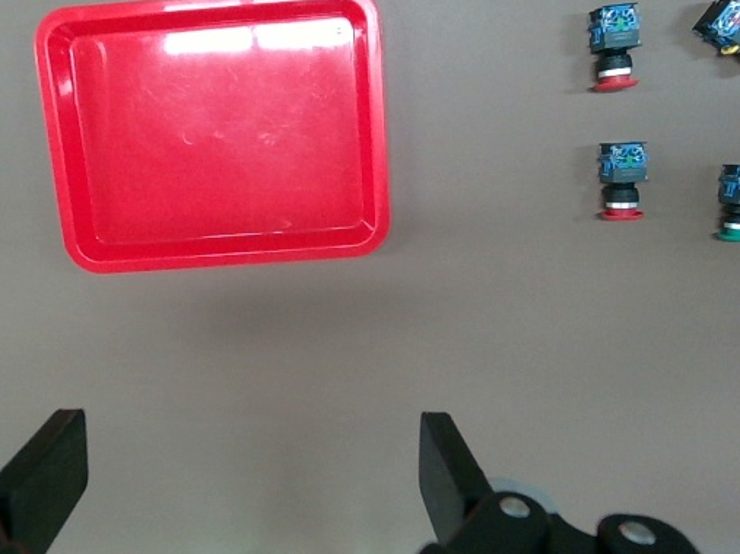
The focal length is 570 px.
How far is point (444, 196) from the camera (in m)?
0.586
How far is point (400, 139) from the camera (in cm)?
57.6
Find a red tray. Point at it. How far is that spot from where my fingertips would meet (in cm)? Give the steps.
Where the fingertips would meet: at (255, 424), depth ≈ 16.4 cm
Red tray: at (215, 0), depth ≈ 52.8 cm
Forward = object depth - fingertip depth = 52.8 - 16.4 = 36.4 cm
Right of the fingertips ≈ -6.0 cm
Down from the fingertips ≈ -25.9 cm
Straight-line distance = √(forward² + right² + down²) = √(36.4² + (-6.0)² + (-25.9)²) = 45.1 cm
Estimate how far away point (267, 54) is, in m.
0.562
